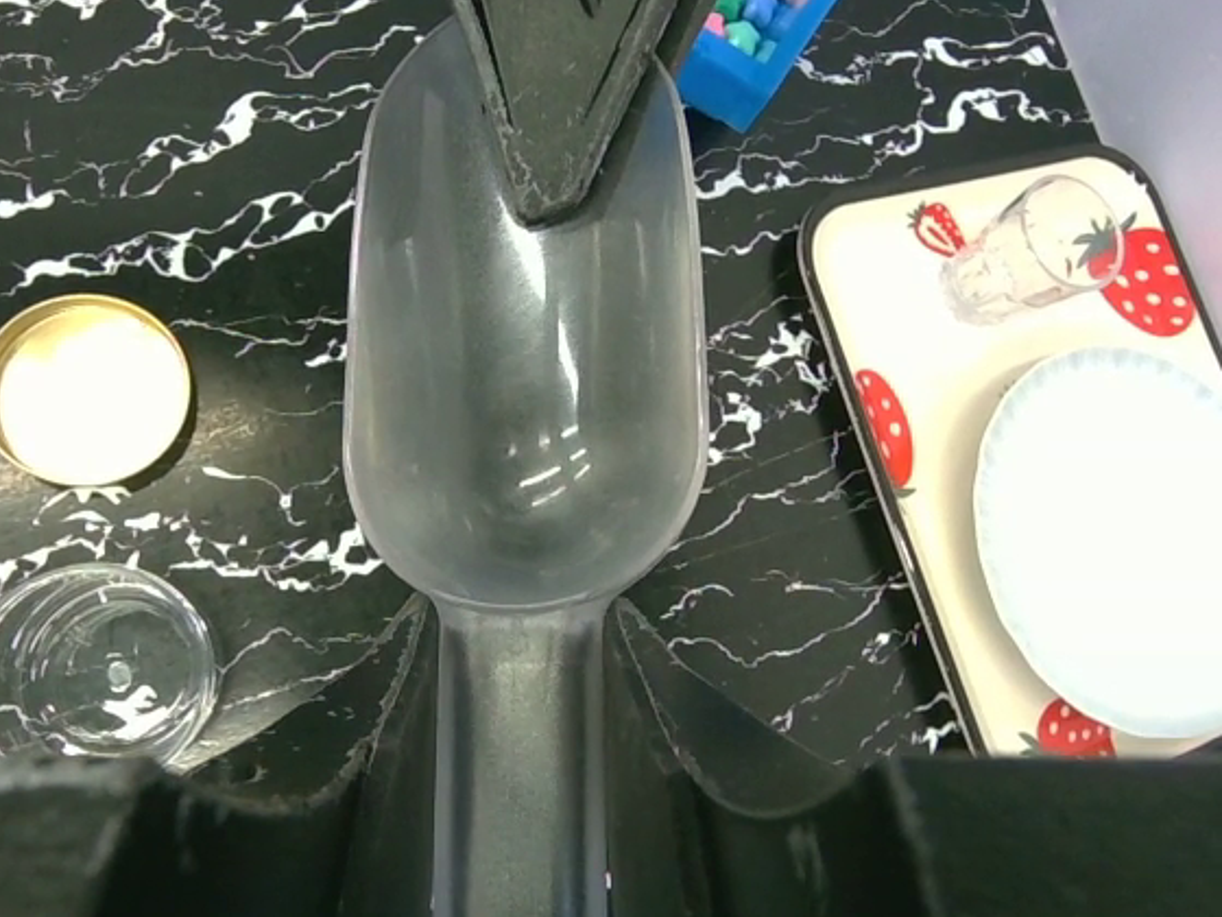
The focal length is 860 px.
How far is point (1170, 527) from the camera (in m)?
0.48
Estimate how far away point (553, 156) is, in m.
0.15
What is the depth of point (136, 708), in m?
0.36
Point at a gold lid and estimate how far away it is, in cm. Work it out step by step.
Pixel: (84, 374)
Endpoints: (84, 295), (84, 485)
Span in the image = 485 - 295 = 190 px
Physical span ≈ 8.6 cm
Depth = focal length × physical span / span in the image = 860 × 8.6 / 190 = 38.9 cm
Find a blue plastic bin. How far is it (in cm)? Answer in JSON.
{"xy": [725, 84], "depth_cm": 43.1}
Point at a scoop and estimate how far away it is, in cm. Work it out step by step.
Pixel: (526, 407)
Endpoints: (358, 518), (686, 518)
Span in the image = 686 - 358 = 328 px
Physical span ≈ 5.2 cm
Depth = focal length × physical span / span in the image = 860 × 5.2 / 328 = 13.6 cm
